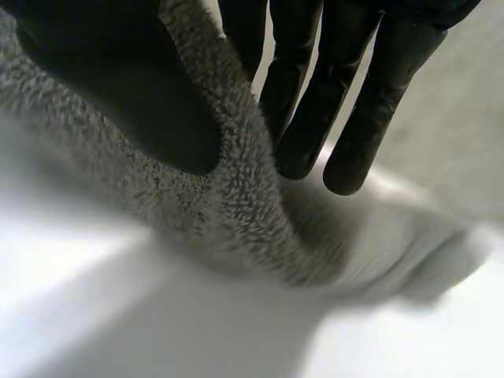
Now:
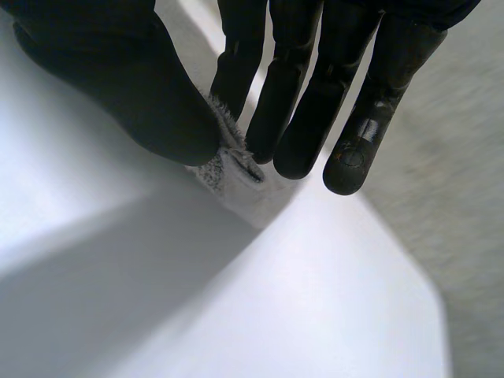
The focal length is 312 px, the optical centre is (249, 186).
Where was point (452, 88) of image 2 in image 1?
out of view
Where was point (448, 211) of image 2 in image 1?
out of view
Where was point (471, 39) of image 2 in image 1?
out of view
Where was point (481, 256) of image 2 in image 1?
out of view
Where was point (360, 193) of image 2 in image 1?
[481, 226]
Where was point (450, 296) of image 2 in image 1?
out of view
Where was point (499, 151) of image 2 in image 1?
out of view
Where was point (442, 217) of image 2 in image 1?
out of view
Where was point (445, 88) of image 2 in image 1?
out of view
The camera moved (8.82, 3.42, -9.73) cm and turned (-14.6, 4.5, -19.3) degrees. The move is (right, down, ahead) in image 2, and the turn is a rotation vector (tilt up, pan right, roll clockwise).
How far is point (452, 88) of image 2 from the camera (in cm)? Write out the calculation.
In image 1: out of view, so can't triangulate
Estimated depth ≈ 52.2 cm
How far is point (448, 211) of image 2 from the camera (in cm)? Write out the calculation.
In image 1: out of view, so can't triangulate
Estimated depth ≈ 57.6 cm
